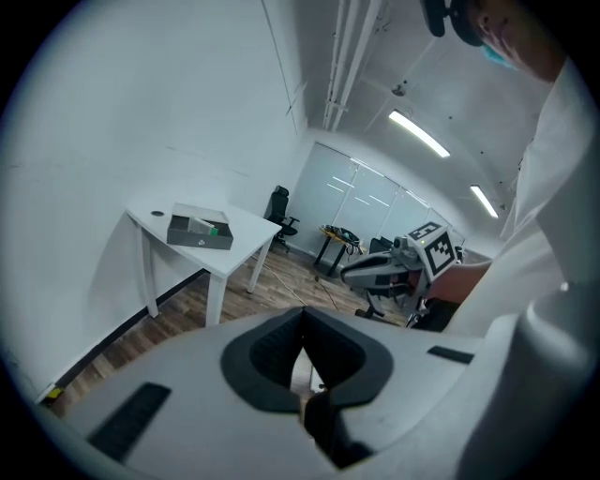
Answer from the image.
- whether the container at 199,233 is farther from the viewer than the spot at 293,117
(1) Yes
(2) No
- 2
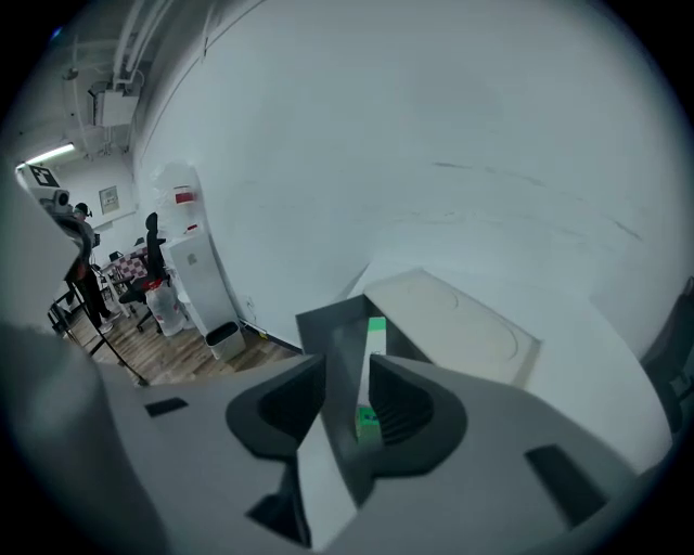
- whether the spot at 273,163 is farther from the viewer than the spot at 234,216
(1) Yes
(2) No
- 2
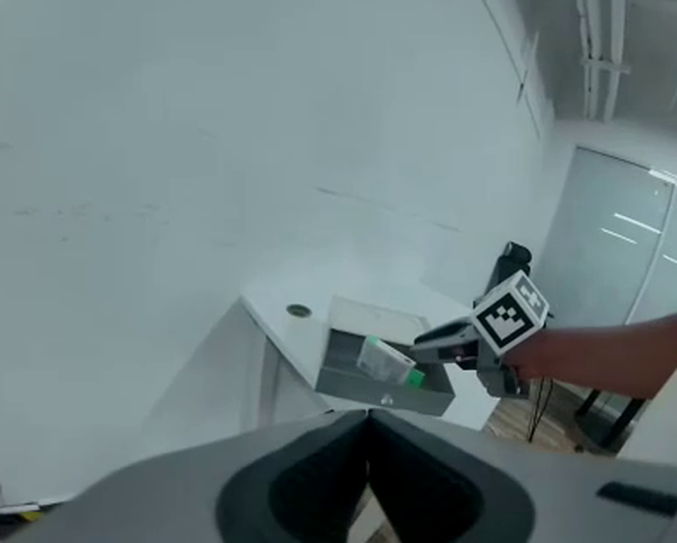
- whether the spot at 151,144 is farther from the viewer than the spot at 335,210
(1) No
(2) Yes
- 1
